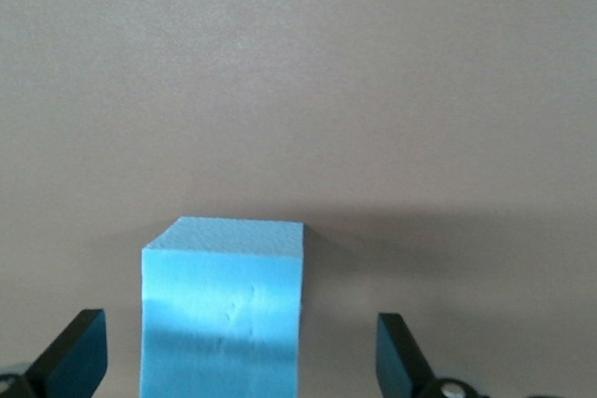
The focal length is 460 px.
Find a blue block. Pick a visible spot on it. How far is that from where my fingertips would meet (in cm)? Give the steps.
Where the fingertips would meet: pixel (245, 322), depth ≈ 16.4 cm
Blue block: pixel (221, 277), depth ≈ 16.0 cm
Forward = object depth - fingertip depth = 16.0 - 16.4 = -0.4 cm
Right of the fingertips ≈ -0.8 cm
Down from the fingertips ≈ -1.7 cm
Straight-line distance = √(forward² + right² + down²) = √((-0.4)² + (-0.8)² + (-1.7)²) = 1.9 cm
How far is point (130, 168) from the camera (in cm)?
22.3
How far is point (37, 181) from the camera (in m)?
0.226
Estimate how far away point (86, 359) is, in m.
0.134
